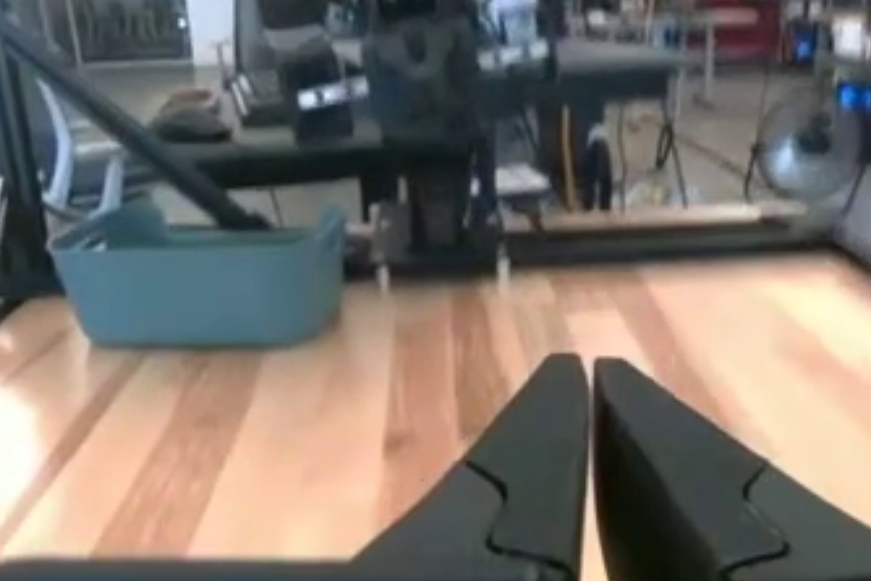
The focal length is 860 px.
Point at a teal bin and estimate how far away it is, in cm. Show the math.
Position in the image: (173, 289)
Edges: (58, 273), (341, 273)
Size in pixels = 341 - 58 = 283 px
Actual size ≈ 19.7 cm
Distance from the camera = focal length × actual size / size in pixels = 860 × 19.7 / 283 = 59.9 cm
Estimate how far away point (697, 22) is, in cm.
458.3
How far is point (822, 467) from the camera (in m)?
0.459
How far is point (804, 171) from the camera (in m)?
3.605
